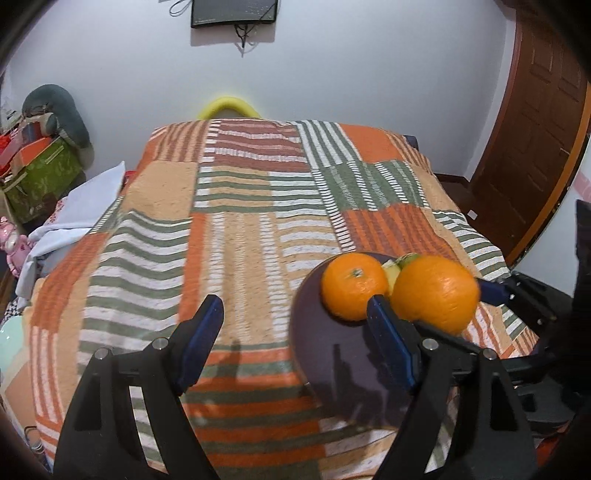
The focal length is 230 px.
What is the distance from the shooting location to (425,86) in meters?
1.071

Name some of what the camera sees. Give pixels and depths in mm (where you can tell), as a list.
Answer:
- plate (332, 354): 182 mm
- wooden door (535, 129)
- grey cushion (55, 110)
- held orange (436, 293): 116 mm

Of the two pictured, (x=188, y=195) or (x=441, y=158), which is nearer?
(x=188, y=195)

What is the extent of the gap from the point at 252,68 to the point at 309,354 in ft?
3.983

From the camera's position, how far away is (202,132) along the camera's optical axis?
0.391m

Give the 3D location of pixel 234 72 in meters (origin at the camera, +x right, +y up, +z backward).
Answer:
(-0.310, 0.828, -0.888)

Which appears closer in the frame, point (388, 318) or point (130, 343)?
point (388, 318)

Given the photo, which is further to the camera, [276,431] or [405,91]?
[405,91]

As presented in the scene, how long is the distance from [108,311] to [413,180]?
514 millimetres

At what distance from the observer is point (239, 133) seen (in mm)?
425

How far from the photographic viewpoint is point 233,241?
0.276m

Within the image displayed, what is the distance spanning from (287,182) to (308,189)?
3.9 cm

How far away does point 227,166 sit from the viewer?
359 mm

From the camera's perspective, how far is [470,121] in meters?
1.290

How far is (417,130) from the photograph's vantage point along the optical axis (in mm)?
1327

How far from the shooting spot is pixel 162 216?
27.7cm

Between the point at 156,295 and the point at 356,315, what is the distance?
0.663ft

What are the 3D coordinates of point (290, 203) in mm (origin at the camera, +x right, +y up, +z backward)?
(-10, 52, -340)
